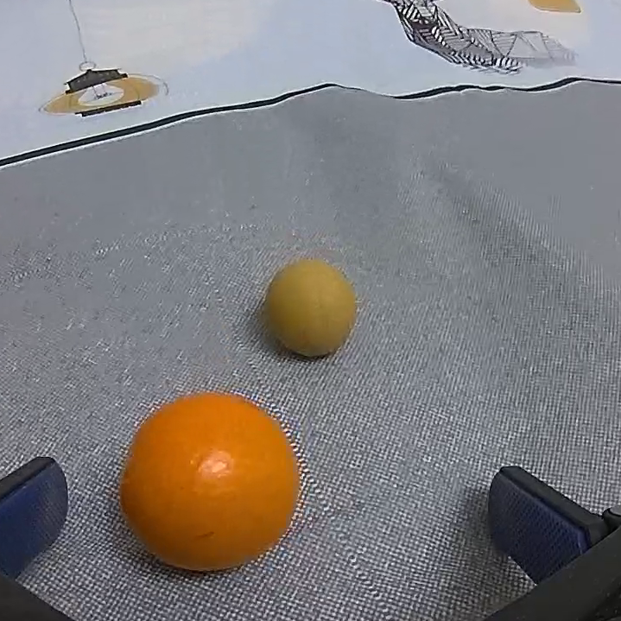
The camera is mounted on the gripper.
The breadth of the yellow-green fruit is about 27 mm.
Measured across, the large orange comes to 36 mm.
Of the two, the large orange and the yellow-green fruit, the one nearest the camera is the large orange.
